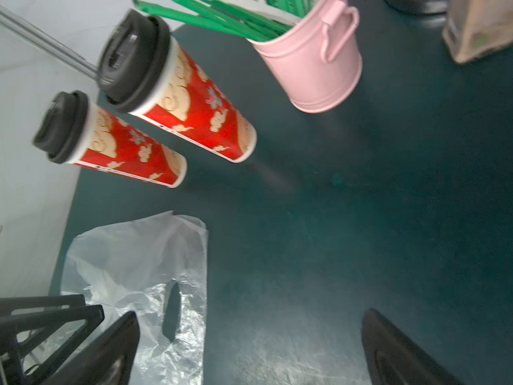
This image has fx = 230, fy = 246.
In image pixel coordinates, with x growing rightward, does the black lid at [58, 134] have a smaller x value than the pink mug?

yes

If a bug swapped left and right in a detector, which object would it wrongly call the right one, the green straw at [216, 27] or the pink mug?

the green straw

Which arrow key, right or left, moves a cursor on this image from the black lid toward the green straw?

right

